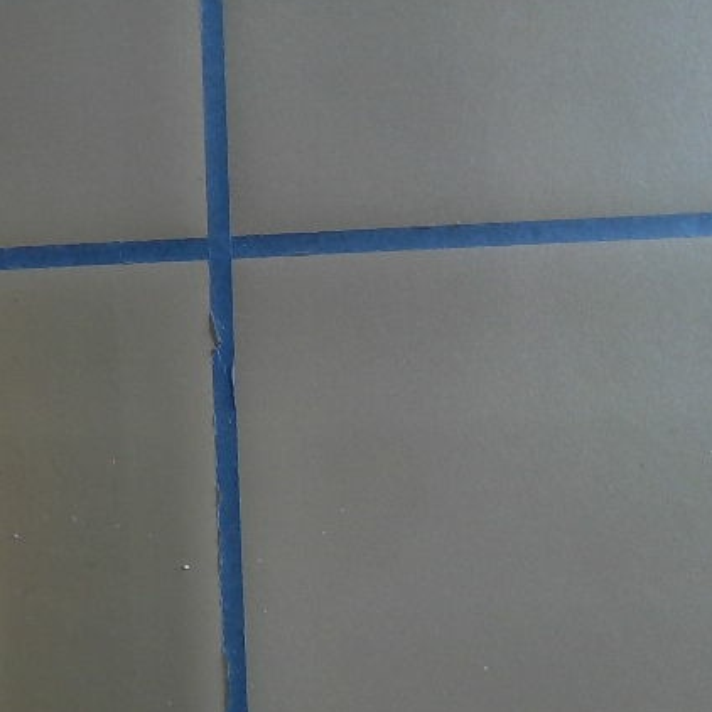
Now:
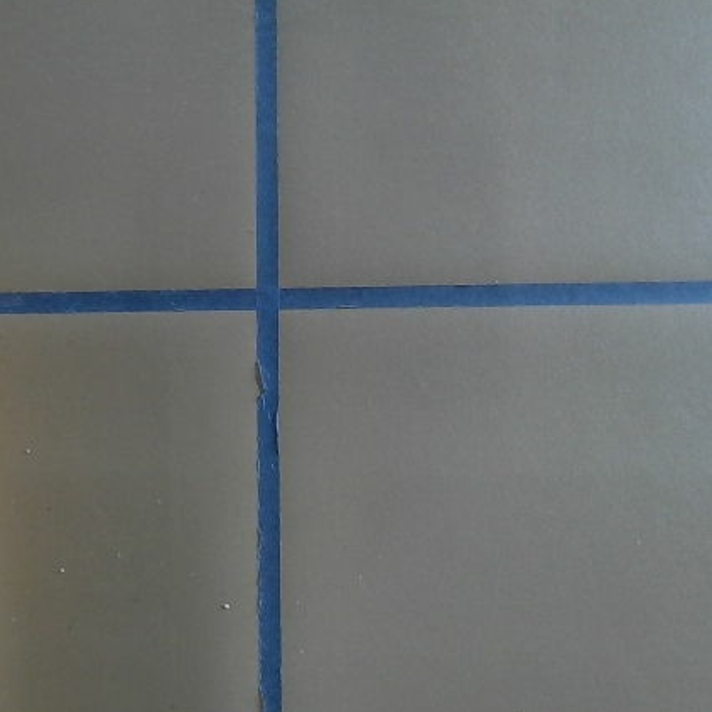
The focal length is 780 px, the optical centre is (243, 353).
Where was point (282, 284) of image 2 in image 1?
[234, 232]
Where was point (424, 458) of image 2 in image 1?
[386, 408]
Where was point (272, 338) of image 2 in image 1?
[225, 288]
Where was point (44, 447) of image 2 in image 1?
out of view
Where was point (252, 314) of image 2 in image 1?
[203, 264]
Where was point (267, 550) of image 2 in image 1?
[227, 509]
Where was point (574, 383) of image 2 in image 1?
[540, 326]
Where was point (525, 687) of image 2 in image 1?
[497, 641]
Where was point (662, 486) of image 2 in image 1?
[634, 430]
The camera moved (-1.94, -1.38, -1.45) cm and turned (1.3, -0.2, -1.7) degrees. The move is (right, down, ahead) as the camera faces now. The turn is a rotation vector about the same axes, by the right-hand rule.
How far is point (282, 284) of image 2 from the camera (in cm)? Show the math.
Same point in image 1: (234, 232)
Lens distortion: small
Corrected for the turn = (234, 232) rotated by (-1.3, 0.2, 1.7) degrees = (240, 250)
Disparity in x = 240 - 282 = -42 px
Pixels from centre = 240 - 243 = -3 px
Depth = (focal length * move right - pixels from centre * move ahead) / disparity = (780 * (-1.94) - (-3) * (-1.45)) / (-42) = (-1513.2 - 4.35) / (-42) = -1517.55 / (-42) = 36.1 cm
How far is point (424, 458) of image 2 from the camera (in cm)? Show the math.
Same point in image 1: (386, 408)
Lens distortion: small
Corrected for the turn = (386, 408) rotated by (-1.3, 0.2, 1.7) degrees = (387, 430)
Disparity in x = 387 - 424 = -37 px
Pixels from centre = 387 - 243 = 144 px
Depth = (focal length * move right - pixels from centre * move ahead) / disparity = (780 * (-1.94) - 144 * (-1.45)) / (-37) = (-1513.2 - (-208.8)) / (-37) = -1304.4 / (-37) = 35.3 cm
